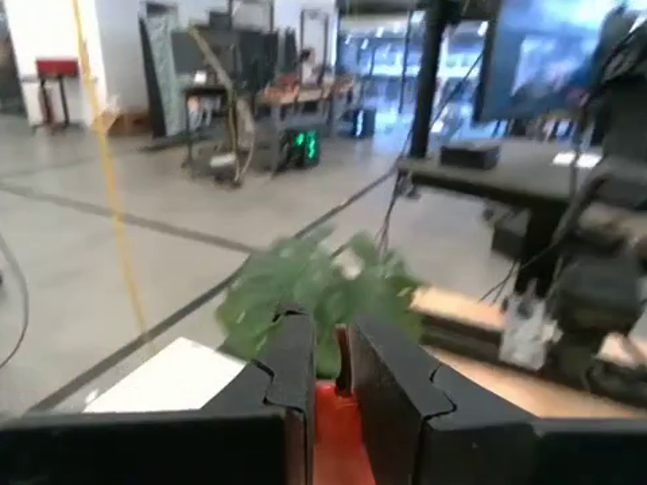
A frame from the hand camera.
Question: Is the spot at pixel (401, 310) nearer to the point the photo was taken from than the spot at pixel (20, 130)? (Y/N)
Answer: Y

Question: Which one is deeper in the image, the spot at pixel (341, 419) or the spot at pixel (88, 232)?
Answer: the spot at pixel (88, 232)

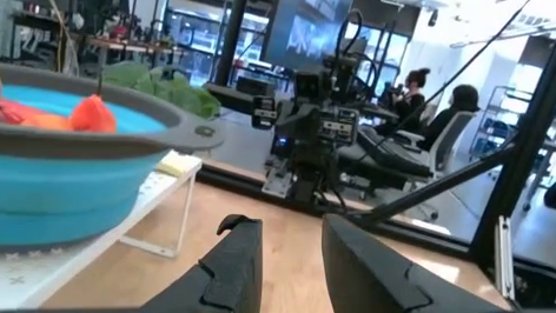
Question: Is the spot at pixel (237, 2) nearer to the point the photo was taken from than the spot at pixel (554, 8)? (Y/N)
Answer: Y

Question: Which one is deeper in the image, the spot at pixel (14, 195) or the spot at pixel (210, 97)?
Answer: the spot at pixel (210, 97)

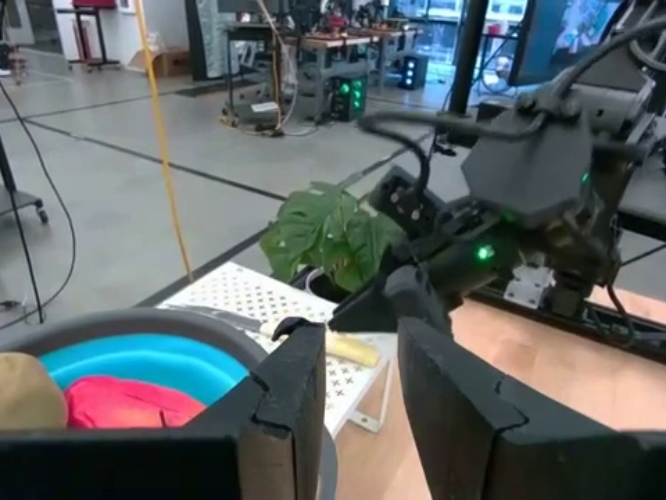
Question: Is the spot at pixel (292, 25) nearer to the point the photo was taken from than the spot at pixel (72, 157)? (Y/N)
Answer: N

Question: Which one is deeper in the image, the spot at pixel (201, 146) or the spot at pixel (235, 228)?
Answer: the spot at pixel (201, 146)

